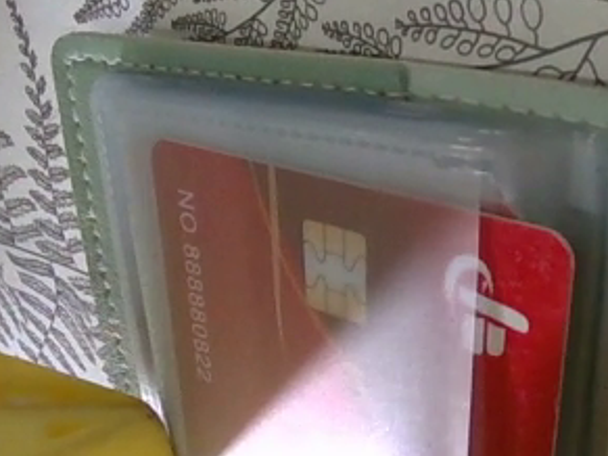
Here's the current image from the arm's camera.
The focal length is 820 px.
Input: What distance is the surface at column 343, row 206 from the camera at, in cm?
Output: It's 8.8 cm away.
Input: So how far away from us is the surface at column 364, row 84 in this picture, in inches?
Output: The depth is 3.8 in.
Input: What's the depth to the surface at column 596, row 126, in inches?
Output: Estimated at 3.0 in.
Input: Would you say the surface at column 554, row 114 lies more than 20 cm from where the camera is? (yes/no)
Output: No
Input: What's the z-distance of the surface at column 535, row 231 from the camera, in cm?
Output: Estimated at 7.3 cm.
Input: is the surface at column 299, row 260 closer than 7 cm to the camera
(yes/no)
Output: No
